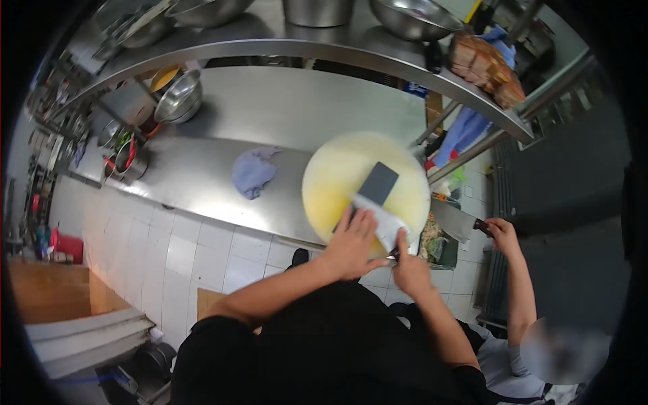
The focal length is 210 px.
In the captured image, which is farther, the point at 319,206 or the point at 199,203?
the point at 199,203

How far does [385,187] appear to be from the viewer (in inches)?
20.09

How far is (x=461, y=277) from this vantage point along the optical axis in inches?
52.21

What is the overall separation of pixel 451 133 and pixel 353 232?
422mm

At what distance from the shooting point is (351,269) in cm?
39.8

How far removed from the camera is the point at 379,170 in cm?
52.0

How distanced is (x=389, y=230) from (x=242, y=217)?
43.7cm

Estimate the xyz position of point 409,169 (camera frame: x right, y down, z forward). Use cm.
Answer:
(24.5, -12.4, 52.7)

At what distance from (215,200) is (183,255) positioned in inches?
41.38

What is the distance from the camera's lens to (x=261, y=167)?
612 millimetres

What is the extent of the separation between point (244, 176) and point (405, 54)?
545mm

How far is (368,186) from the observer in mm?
512

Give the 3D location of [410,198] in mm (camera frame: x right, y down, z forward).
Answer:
(240, -43, 515)

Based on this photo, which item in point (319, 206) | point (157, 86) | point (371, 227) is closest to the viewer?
point (371, 227)

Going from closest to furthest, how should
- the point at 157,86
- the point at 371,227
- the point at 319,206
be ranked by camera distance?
1. the point at 371,227
2. the point at 319,206
3. the point at 157,86

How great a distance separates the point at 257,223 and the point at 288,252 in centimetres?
83.1

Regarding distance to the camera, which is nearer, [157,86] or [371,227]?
[371,227]

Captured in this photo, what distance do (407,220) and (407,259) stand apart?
11.7cm

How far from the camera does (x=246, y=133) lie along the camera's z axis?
707mm

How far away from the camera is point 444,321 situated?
326 mm

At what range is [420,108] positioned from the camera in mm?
706

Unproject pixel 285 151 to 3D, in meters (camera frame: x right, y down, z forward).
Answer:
(-0.113, -0.205, 0.653)
